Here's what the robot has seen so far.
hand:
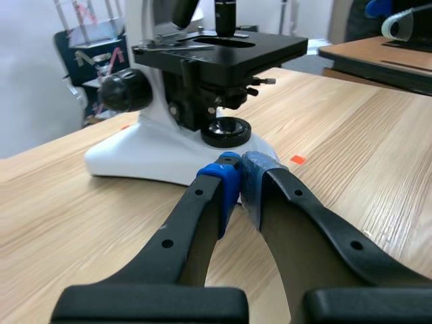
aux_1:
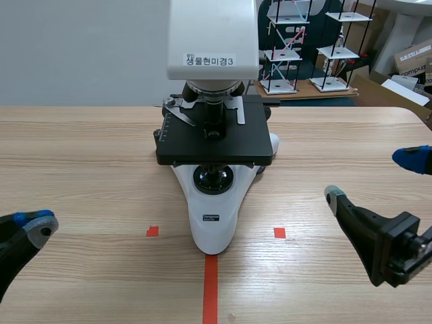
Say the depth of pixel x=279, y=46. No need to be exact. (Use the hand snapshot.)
264mm.
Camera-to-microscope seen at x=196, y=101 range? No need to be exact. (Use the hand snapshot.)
328mm.
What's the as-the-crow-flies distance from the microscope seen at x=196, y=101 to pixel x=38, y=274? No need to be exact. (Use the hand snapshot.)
255mm.
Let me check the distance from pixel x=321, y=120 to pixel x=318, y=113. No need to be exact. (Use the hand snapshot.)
38mm.
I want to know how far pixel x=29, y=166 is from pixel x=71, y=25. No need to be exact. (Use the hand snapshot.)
935mm.
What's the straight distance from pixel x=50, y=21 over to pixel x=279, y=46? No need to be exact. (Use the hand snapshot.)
1246mm.
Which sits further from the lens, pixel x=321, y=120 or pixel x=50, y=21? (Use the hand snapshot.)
Pixel x=50, y=21.
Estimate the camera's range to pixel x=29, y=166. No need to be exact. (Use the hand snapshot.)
436mm.
